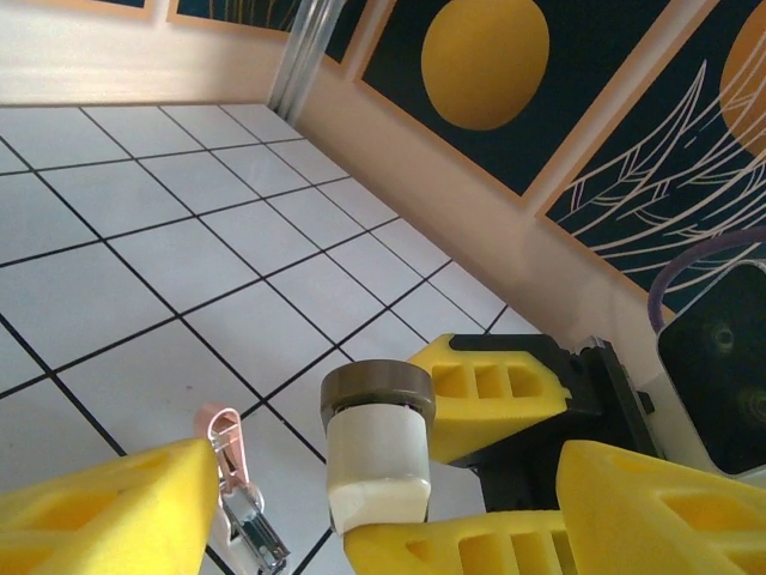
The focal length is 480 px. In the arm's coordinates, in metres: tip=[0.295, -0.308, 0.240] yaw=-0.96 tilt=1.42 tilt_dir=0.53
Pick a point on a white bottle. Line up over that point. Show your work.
White bottle: pixel (376, 448)
Spot straight below the gripper: (387, 462)
Gap right in the picture ≈ -0.003 m
Gap up in the picture ≈ 0.001 m
Picture right, in the arm's axes = (cos(yaw), sin(yaw)) = (cos(-0.96), sin(-0.96)) = (0.574, -0.819)
Picture up, in the arm's axes = (-sin(yaw), cos(yaw)) = (0.819, 0.574)
Move = gap right * picture right + gap up * picture up = -0.003 * (0.574, -0.819) + 0.001 * (0.819, 0.574) = (-0.001, 0.003) m
Target = tip + move = (0.295, -0.308) + (-0.001, 0.003) = (0.294, -0.305) m
Length of the move = sqrt((-0.001)^2 + 0.003^2) = 0.003 m
Lined up already (within 0.02 m)? 0.003 < 0.02, so yes
